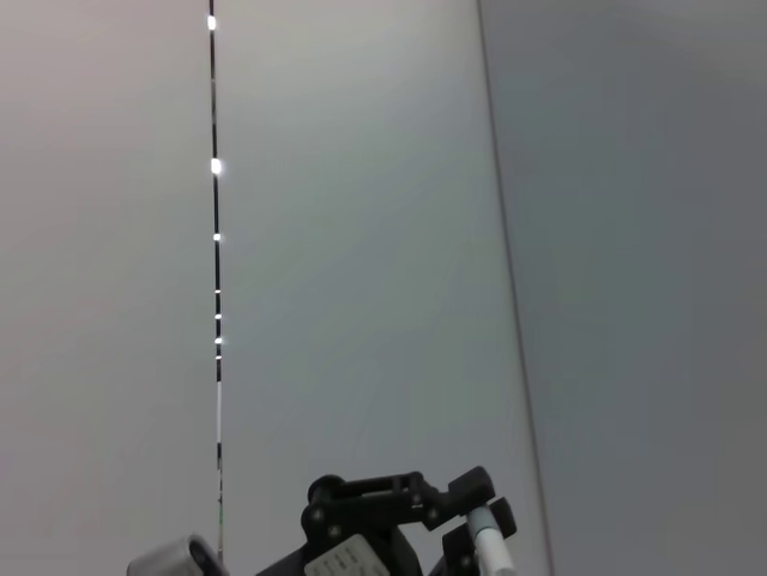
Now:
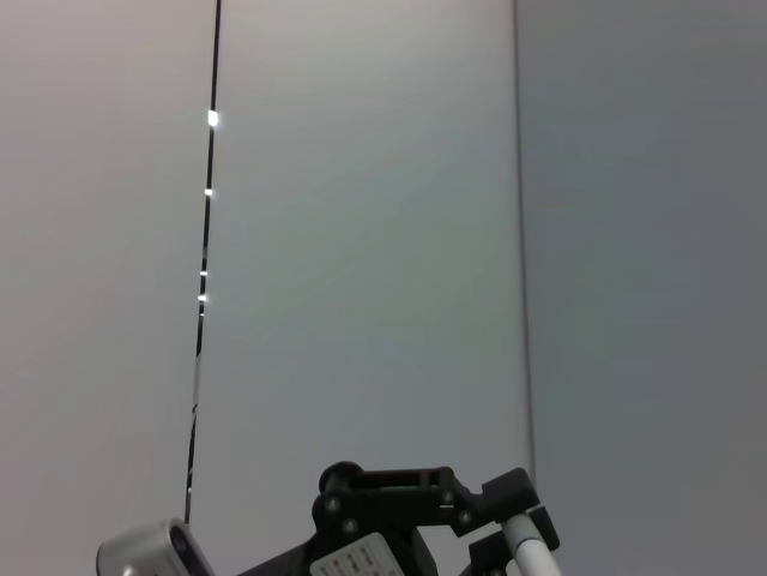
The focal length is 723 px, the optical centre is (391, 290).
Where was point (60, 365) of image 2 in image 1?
[93, 407]
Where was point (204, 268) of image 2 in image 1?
[218, 310]
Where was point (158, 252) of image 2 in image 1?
[175, 295]
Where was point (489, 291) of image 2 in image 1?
[483, 306]
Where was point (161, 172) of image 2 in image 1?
[172, 221]
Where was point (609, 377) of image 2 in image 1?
[599, 377]
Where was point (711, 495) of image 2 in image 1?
[699, 476]
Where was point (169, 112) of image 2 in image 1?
[175, 166]
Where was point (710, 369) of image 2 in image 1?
[687, 361]
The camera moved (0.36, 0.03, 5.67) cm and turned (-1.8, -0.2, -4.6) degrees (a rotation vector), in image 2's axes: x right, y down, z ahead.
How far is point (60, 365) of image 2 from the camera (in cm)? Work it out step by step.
Same point in image 1: (93, 407)
Lens distortion: small
Corrected for the turn = (93, 407) rotated by (1.8, 0.2, 4.6) degrees = (90, 360)
Shift in x = 90 - 60 = 30 px
Pixels from centre = 90 - 391 = -301 px
Depth = (focal length * move right - pixels from centre * move ahead) / shift = (723 * 0.36 - (-301) * 5.67) / 30 = (260.28 - (-1706.67)) / 30 = 1966.95 / 30 = 65.6 cm
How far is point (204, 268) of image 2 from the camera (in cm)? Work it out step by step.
Same point in image 1: (218, 310)
Lens distortion: small
Corrected for the turn = (218, 310) rotated by (1.8, 0.2, 4.6) degrees = (221, 273)
Shift in x = 221 - 204 = 17 px
Pixels from centre = 221 - 391 = -170 px
Depth = (focal length * move right - pixels from centre * move ahead) / shift = (723 * 0.36 - (-170) * 5.67) / 17 = (260.28 - (-963.9)) / 17 = 1224.18 / 17 = 72.0 cm
